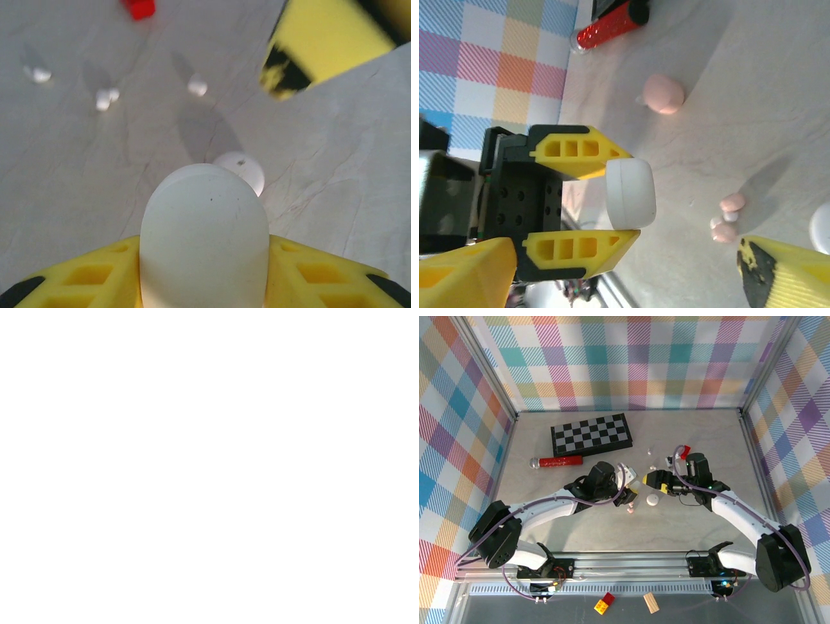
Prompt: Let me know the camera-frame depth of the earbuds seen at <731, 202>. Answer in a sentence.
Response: I'd estimate 22.2 cm.

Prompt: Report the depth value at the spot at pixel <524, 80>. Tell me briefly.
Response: Close to 68.7 cm.

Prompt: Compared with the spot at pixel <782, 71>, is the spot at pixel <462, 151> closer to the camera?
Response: no

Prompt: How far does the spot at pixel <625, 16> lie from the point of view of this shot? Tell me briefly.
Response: Depth: 36.3 cm.

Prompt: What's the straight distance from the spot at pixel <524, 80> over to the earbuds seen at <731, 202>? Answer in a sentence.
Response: The distance is about 64.0 cm.

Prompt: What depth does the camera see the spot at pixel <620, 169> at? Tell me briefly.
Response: About 13.3 cm.

